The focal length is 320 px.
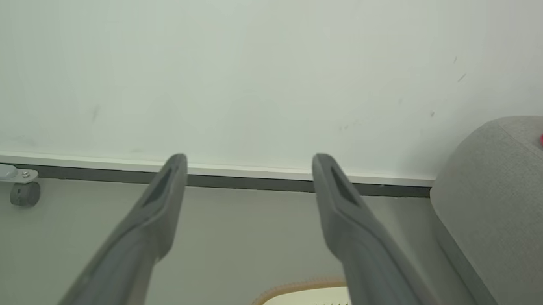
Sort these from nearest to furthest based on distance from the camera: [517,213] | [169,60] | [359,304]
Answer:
[359,304] → [517,213] → [169,60]

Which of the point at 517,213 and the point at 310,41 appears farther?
the point at 310,41

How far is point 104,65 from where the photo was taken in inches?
23.86

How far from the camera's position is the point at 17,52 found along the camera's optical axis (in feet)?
1.87

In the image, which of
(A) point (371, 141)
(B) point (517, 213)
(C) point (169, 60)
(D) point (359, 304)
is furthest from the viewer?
(A) point (371, 141)

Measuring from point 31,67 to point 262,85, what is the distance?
47.5 centimetres

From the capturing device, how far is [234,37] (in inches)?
23.88

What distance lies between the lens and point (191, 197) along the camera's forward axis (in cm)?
77.1

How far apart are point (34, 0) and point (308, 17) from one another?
0.51 metres

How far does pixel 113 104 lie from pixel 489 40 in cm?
80.4

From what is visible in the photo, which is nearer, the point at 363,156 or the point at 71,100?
the point at 71,100

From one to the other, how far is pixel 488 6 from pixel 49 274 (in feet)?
3.25

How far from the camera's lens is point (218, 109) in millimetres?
685

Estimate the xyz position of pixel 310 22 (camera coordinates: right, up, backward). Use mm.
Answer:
(75, 251, -607)

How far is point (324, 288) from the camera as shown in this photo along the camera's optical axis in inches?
18.65

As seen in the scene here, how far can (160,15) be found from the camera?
568 millimetres

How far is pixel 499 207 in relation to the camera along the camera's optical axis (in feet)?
1.78

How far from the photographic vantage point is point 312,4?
590 millimetres

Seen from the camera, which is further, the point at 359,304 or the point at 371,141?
the point at 371,141

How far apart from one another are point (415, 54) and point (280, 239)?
489 mm

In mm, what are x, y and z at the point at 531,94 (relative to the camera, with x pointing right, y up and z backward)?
(605, 135, -745)

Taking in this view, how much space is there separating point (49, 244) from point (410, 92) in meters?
0.83

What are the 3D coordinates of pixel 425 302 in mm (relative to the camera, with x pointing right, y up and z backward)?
(32, -31, -65)
